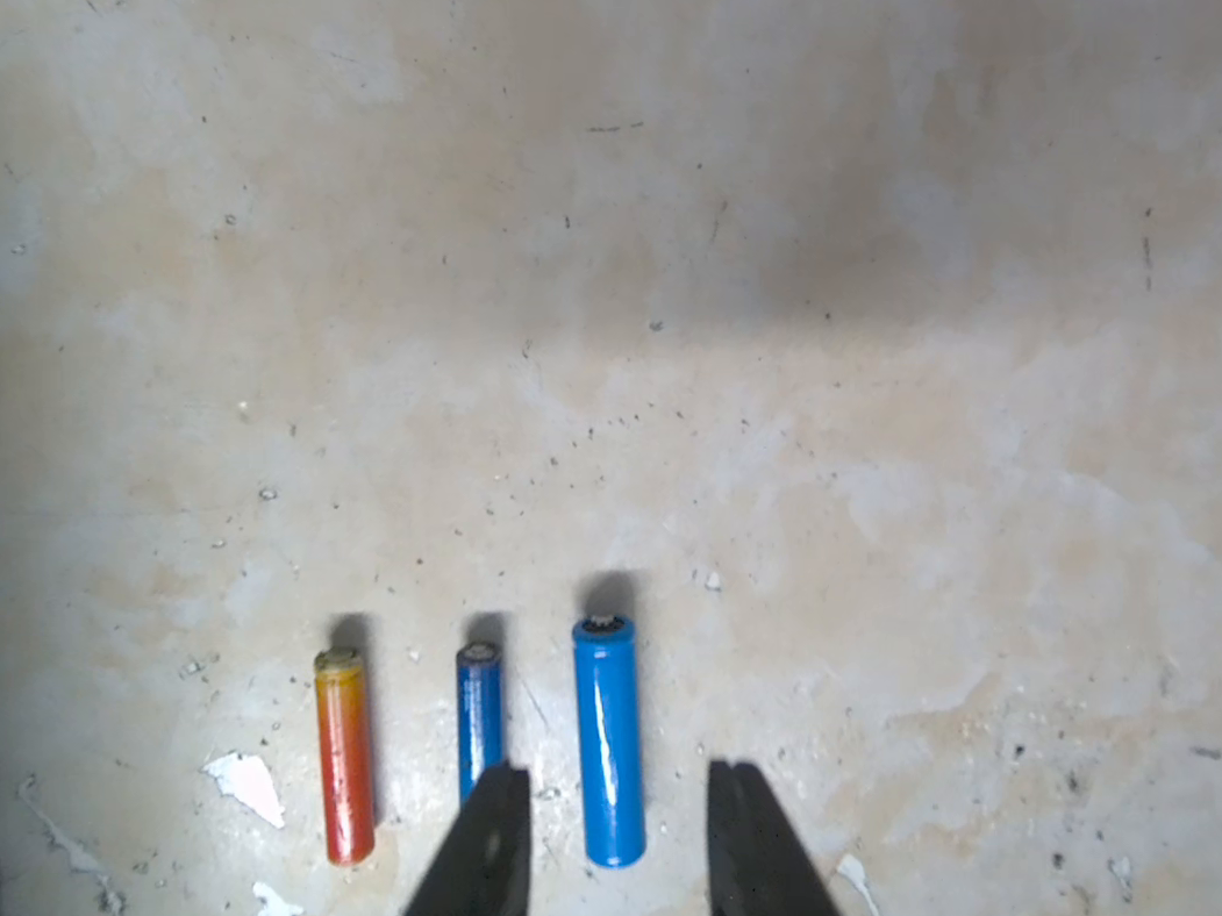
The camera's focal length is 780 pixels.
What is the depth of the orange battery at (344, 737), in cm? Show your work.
Real size ≈ 4.5 cm
Opposite edges: (338, 648), (354, 864)
Apparent size = sqrt((354 - 338)^2 + (864 - 648)^2) = 217 px
Distance = focal length * real size / apparent size = 780 * 4.5 / 217 = 16.2 cm
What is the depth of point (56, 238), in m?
0.166
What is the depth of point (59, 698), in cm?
17.3
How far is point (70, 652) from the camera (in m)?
0.172
